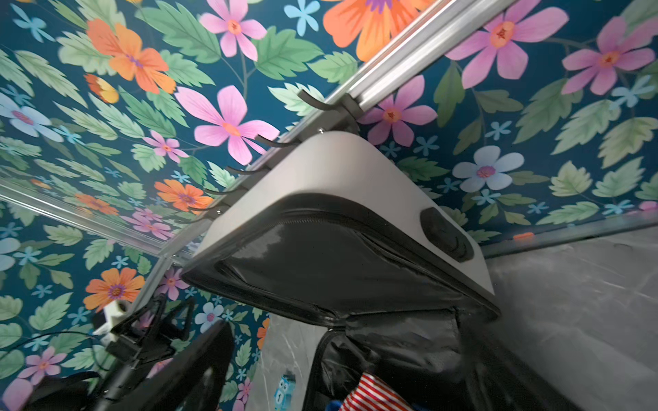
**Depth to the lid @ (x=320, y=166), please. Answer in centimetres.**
17.2

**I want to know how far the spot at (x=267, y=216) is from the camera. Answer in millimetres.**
168

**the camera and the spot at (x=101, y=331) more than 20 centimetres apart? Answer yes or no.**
Yes.

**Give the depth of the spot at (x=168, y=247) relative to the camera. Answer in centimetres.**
65.2

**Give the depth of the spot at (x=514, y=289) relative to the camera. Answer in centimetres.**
39.4

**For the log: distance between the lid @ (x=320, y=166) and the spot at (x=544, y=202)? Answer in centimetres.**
38.9

